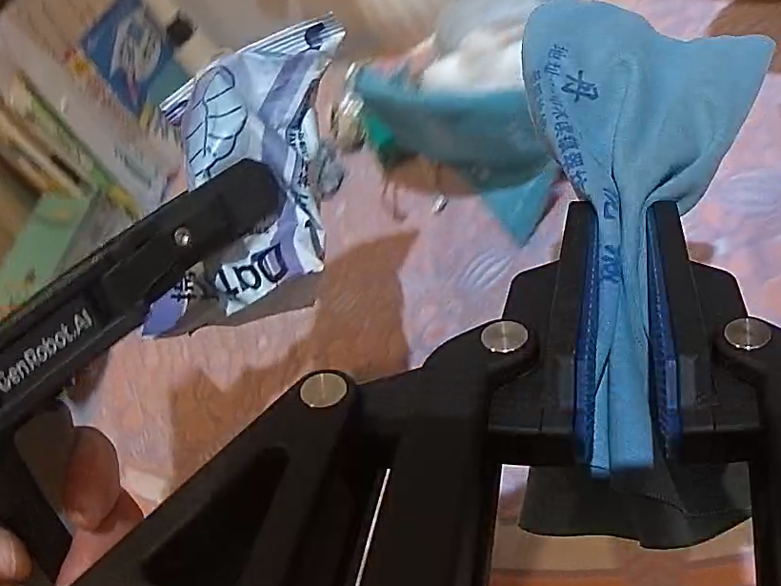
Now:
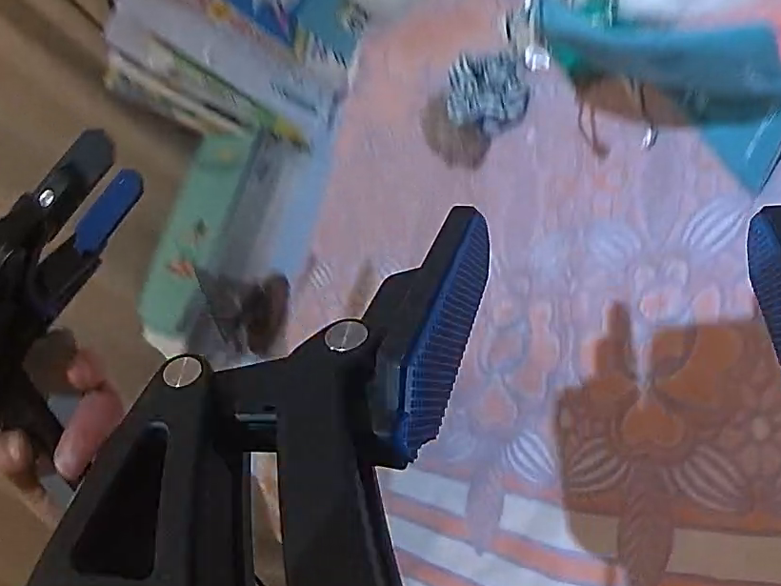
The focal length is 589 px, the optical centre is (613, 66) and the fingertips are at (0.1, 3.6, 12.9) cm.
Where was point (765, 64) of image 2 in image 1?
[528, 122]
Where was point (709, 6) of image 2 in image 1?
[491, 84]
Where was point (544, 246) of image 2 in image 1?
[343, 295]
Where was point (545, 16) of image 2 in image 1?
[361, 83]
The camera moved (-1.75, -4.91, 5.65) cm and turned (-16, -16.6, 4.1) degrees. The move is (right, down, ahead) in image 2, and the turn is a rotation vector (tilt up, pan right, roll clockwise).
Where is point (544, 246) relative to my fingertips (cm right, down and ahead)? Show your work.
Same point in image 1: (343, 295)
Lens distortion: too large to triangulate
Depth by eye ≈ 30.6 cm
Right of the camera ≈ -3.7 cm
Down from the camera ≈ 9.7 cm
Offset = (right, down, depth) - fingertips = (-3.7, 9.7, 30.6) - (0.1, 3.6, 12.9) = (-3.8, 6.1, 17.7) cm
Between the fingers? no
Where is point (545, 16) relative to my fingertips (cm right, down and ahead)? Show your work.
Same point in image 1: (361, 83)
Lens distortion: noticeable, but triangulation still works here
Without the rotation = (361, 83) rotated by (16, 16.6, -4.1) degrees = (538, -69)
Shift in y = -69 - 16 = -85 px
Pixels from centre = -69 - 66 = -135 px
Depth = (focal length * move down - pixels from centre * move ahead) / shift = (589 * (-4.91) - (-135) * 5.65) / (-85) = (-2891.99 - (-762.75)) / (-85) = -2129.24 / (-85) = 25.0 cm
Right of the camera = (x - centre x) * depth / focal length = (545 - 613) * 25.0 / 589 = -2.9 cm
Down from the camera = (y - centre y) * depth / focal length = (16 - 66) * 25.0 / 589 = -2.1 cm
Offset = (right, down, depth) - fingertips = (-2.9, -2.1, 25.0) - (0.1, 3.6, 12.9) = (-3.0, -5.7, 12.1) cm
Between the fingers? no
